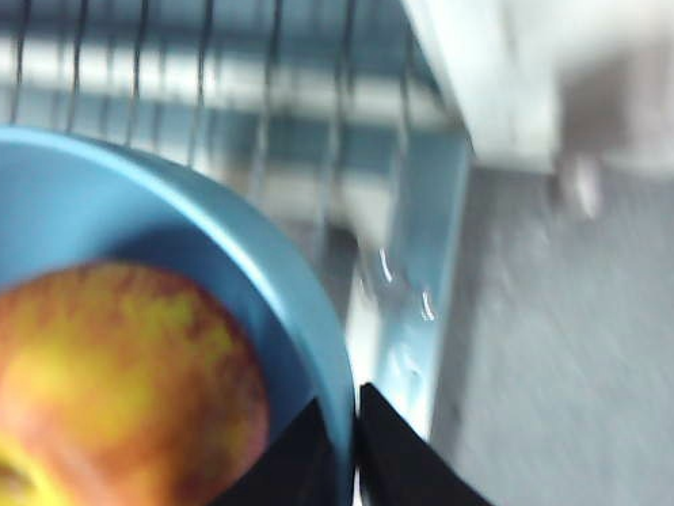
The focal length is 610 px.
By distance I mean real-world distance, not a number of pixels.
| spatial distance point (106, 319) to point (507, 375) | 17.6 cm. |
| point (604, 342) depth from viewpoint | 23.0 cm. |
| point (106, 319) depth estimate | 10.4 cm. |
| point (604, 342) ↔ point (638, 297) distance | 2.1 cm. |
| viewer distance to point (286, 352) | 13.3 cm. |
